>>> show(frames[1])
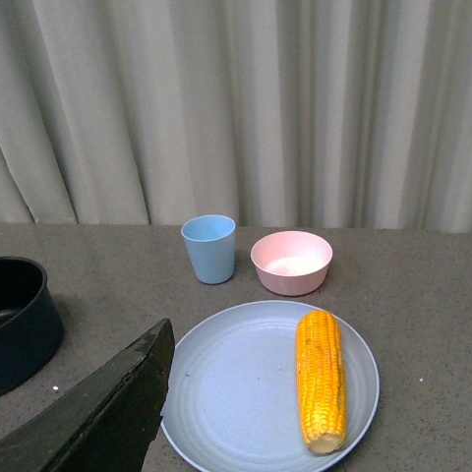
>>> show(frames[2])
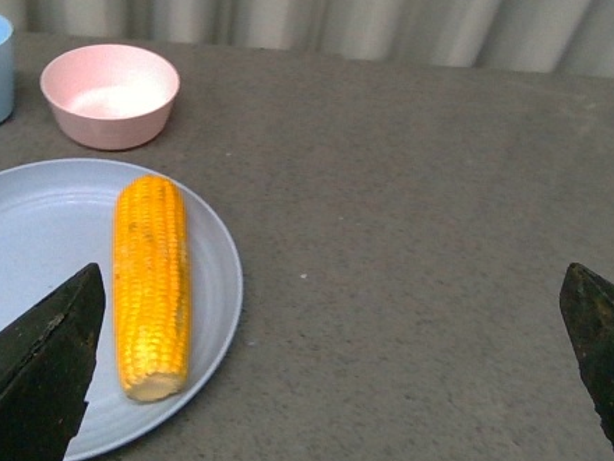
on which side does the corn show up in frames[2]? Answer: Left
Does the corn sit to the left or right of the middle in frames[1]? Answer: Right
